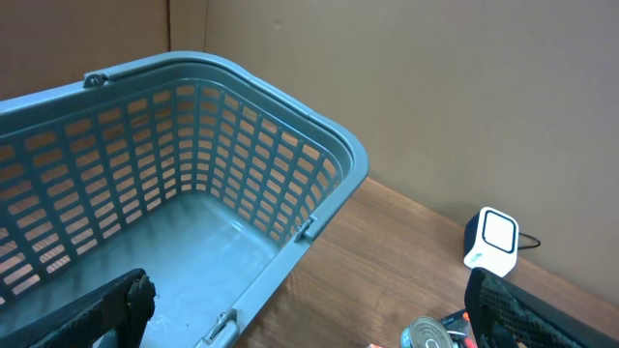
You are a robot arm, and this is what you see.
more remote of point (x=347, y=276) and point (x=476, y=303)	Point (x=347, y=276).
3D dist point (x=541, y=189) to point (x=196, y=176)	691 mm.
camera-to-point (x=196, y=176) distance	538 mm.
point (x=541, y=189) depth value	653 mm.
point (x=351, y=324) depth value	509 mm.
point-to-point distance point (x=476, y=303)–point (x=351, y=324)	468 mm.
